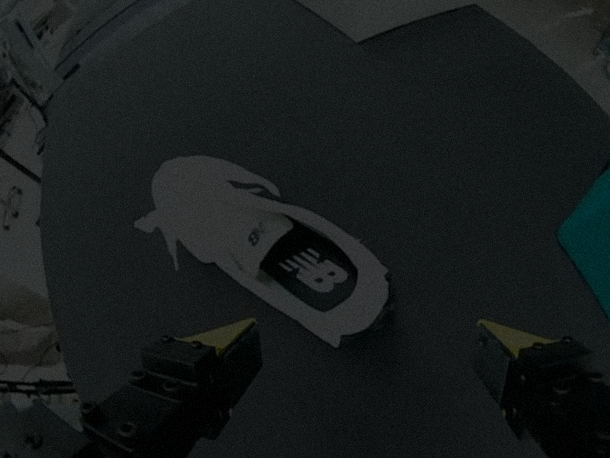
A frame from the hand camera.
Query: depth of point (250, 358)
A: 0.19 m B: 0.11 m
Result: B: 0.11 m
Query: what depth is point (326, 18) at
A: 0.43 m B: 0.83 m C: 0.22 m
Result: A: 0.43 m
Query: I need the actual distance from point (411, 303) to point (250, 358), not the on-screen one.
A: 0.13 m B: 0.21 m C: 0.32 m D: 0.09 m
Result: B: 0.21 m
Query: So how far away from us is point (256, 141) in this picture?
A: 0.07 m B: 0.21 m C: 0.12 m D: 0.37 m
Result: D: 0.37 m
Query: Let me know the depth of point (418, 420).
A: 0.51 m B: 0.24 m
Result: B: 0.24 m
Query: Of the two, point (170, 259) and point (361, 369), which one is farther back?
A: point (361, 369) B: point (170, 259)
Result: B: point (170, 259)
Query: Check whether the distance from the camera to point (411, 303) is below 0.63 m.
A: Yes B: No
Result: A: Yes
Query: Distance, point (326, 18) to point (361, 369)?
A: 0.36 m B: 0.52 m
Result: B: 0.52 m
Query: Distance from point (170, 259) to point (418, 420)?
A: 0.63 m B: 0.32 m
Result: B: 0.32 m
